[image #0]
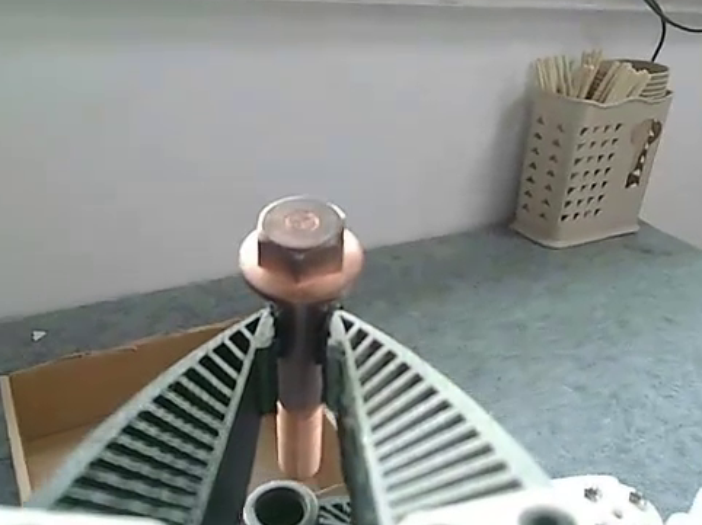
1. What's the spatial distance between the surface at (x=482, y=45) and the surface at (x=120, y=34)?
32 cm
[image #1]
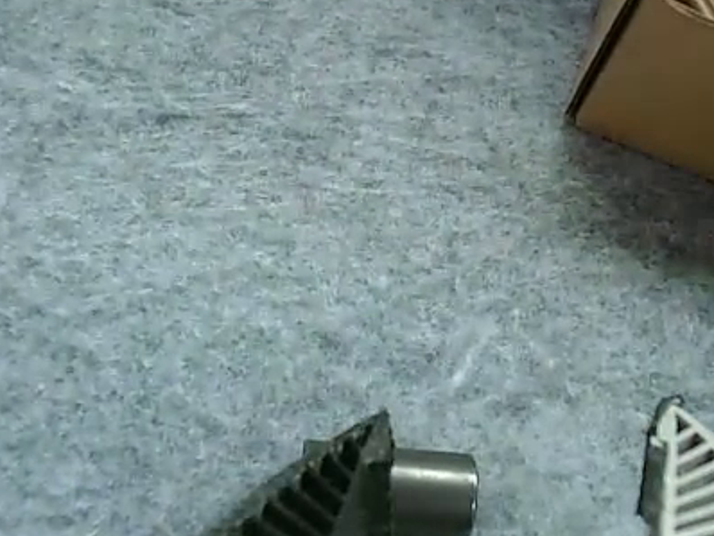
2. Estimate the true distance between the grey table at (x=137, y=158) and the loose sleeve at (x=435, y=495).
10 cm
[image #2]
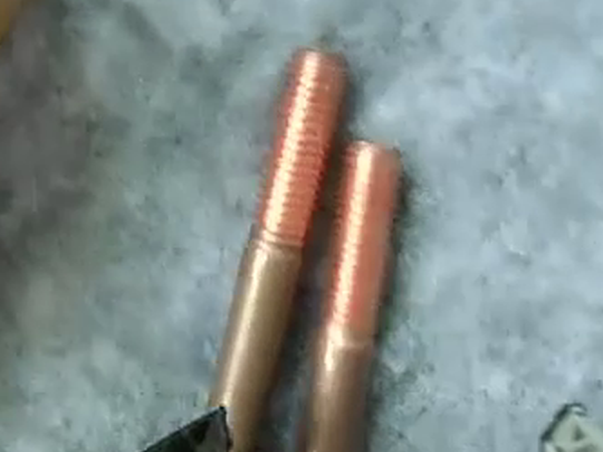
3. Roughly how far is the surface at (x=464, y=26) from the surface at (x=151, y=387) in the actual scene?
8 cm
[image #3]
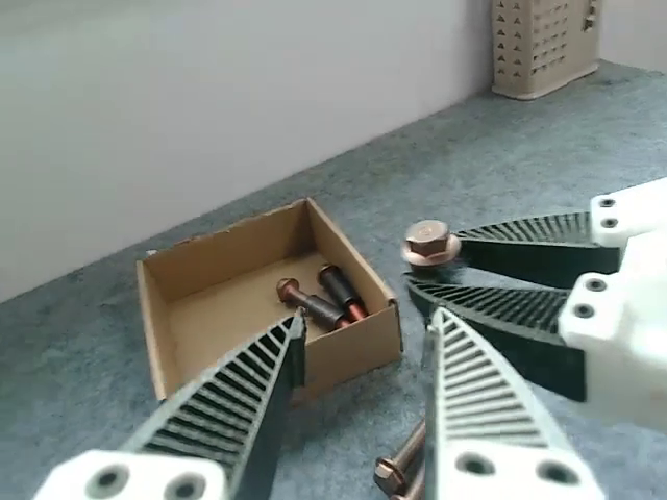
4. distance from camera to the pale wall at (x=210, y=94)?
45 cm
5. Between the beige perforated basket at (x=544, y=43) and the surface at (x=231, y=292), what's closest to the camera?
the surface at (x=231, y=292)
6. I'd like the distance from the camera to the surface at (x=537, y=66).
55 cm
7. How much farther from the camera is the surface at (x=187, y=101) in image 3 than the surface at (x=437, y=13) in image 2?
32 cm
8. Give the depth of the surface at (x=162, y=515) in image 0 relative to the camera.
9 cm
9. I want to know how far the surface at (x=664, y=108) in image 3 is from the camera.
53 cm
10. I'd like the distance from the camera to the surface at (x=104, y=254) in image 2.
13 cm
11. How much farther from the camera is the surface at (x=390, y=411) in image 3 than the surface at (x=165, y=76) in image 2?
16 cm
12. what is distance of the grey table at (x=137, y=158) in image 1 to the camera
20 cm
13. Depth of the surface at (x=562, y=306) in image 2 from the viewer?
13 cm
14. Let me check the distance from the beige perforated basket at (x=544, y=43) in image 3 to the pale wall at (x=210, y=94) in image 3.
37 cm
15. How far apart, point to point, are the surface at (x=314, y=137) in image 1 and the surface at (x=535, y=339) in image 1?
7 cm
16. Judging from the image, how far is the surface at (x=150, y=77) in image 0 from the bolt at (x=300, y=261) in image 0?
40 cm
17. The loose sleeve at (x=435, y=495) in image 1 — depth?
15 cm
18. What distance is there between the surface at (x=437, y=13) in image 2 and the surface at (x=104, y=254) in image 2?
6 cm
